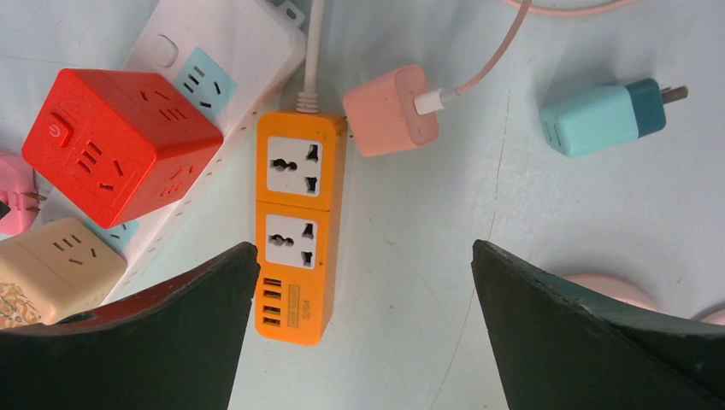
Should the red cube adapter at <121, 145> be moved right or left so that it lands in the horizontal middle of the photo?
Right.
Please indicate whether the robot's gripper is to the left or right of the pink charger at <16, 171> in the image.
Right.
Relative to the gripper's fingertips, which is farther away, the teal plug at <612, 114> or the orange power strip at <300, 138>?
The teal plug.
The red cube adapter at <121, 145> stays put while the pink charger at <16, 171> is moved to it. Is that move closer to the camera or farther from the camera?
Closer.
